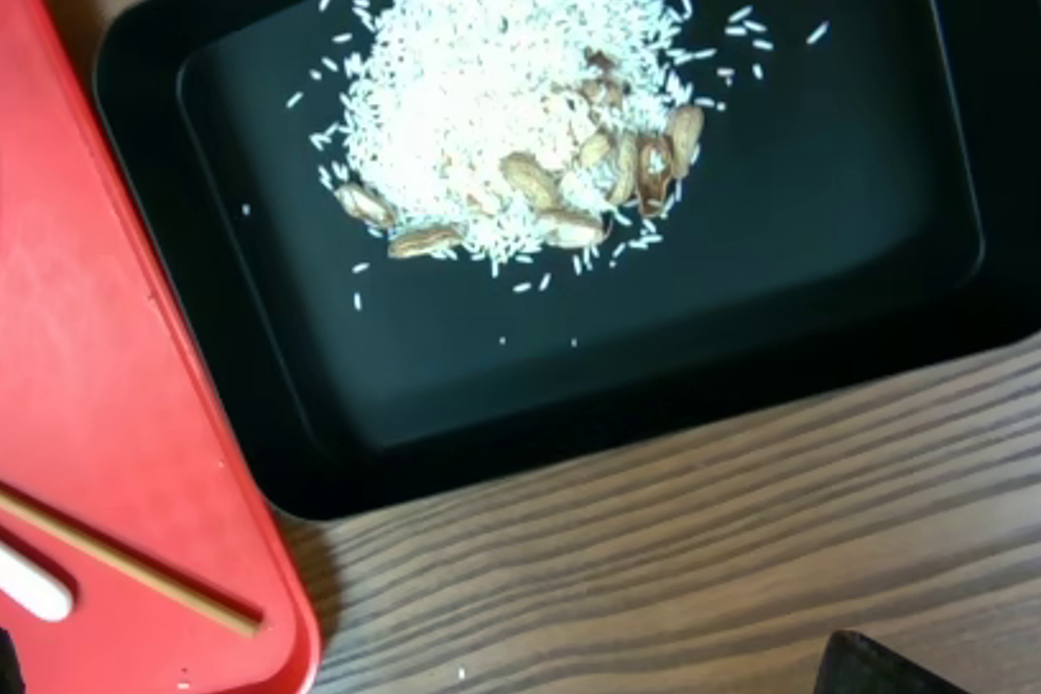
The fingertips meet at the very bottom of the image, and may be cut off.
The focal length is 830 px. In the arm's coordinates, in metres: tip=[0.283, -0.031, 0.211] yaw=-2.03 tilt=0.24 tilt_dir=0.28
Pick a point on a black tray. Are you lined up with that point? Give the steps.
Black tray: at (988, 190)
Spot straight below the gripper: (517, 316)
Error right in the picture ≈ 0.148 m
Error up in the picture ≈ 0.049 m
Picture right, in the arm's axes = (cos(yaw), sin(yaw)) = (cos(-2.03), sin(-2.03)) = (-0.443, -0.896)
Picture up, in the arm's axes = (-sin(yaw), cos(yaw)) = (0.896, -0.443)
Move = error right * picture right + error up * picture up = 0.148 * (-0.443, -0.896) + 0.049 * (0.896, -0.443) = (-0.022, -0.154) m
Target = tip + move = (0.283, -0.031) + (-0.022, -0.154) = (0.261, -0.185) m
Length of the move = sqrt((-0.022)^2 + (-0.154)^2) = 0.156 m
Lined up (within 0.02 m)? 0.156 >= 0.02, so no
